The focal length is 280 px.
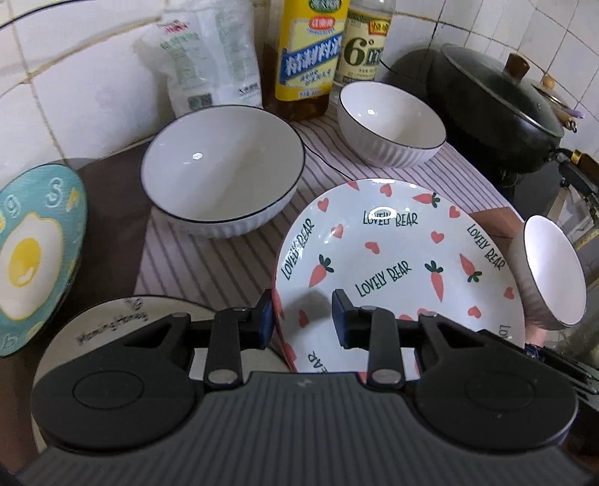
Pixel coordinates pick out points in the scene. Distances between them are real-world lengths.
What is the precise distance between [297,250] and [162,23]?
0.780 ft

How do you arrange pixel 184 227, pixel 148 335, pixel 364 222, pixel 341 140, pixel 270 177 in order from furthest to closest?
pixel 341 140 → pixel 270 177 → pixel 364 222 → pixel 184 227 → pixel 148 335

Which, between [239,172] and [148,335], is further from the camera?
[239,172]

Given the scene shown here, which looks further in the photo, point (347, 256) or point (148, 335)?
point (347, 256)

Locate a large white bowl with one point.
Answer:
[221, 175]

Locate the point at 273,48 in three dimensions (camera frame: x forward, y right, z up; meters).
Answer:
(0.248, -0.030, 0.192)

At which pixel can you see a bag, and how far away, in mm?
[201,55], 214 mm

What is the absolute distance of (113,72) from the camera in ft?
0.65

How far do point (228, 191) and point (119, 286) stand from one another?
12.4 cm

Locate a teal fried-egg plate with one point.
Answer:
(34,258)

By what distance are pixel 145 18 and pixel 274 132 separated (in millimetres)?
178

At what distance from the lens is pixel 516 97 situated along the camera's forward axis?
0.28 m

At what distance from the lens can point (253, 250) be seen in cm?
21.8

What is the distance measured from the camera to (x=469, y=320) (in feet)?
0.58

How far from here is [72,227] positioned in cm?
18.8

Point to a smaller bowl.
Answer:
[392, 123]

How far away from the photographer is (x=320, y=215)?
0.19 meters

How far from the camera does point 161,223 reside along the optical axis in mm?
219

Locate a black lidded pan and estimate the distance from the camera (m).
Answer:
[494, 108], 0.275 m

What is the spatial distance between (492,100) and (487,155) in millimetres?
89

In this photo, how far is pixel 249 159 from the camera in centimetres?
23.9

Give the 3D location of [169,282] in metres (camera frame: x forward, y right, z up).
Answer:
(0.194, -0.101, -0.039)
